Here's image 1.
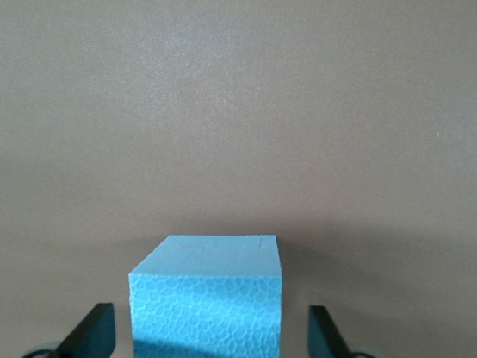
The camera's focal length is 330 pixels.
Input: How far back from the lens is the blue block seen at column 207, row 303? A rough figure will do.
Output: 0.12m from the camera.
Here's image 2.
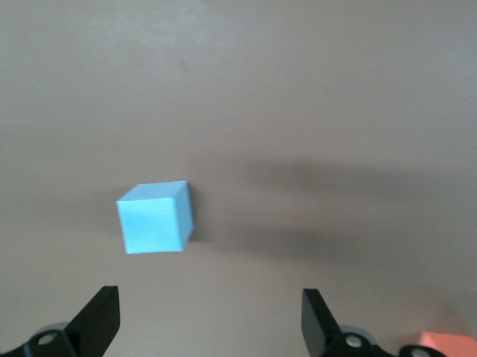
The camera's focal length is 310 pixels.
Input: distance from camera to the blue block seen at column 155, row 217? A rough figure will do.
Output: I'd estimate 0.31m.
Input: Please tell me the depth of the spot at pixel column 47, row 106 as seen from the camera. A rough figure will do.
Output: Somewhere near 0.35m.
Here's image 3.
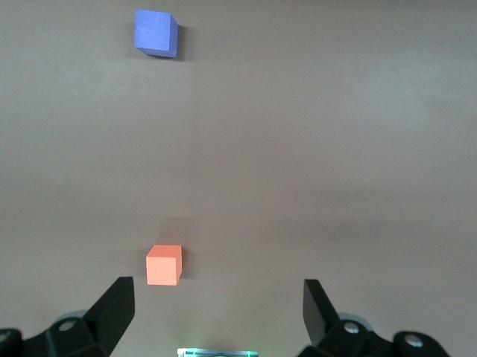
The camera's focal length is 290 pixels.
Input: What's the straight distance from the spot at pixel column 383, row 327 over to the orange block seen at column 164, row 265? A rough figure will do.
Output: About 0.54m.
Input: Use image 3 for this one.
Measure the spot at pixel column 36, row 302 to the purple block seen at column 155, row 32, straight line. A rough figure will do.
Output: About 0.65m, straight-line.
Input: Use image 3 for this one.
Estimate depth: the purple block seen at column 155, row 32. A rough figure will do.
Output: The camera is 0.48m from the purple block seen at column 155, row 32.
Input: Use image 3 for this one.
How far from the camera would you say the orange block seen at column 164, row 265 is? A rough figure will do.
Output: 0.58m from the camera.
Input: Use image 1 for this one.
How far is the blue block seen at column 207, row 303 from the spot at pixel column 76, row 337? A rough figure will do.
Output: Somewhere around 0.05m.
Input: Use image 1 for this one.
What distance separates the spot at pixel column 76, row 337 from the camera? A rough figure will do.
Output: It's about 0.12m away.
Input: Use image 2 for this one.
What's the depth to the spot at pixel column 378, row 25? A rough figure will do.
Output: I'd estimate 0.31m.
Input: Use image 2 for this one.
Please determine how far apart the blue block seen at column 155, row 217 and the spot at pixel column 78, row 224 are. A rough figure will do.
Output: Close to 0.14m.
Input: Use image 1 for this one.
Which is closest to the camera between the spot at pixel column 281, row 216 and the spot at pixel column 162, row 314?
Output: The spot at pixel column 162, row 314, by the look of it.
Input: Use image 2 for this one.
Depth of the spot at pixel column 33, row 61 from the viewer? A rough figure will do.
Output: I'd estimate 0.34m.
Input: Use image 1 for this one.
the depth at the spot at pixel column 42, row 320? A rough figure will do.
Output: Roughly 0.19m from the viewpoint.
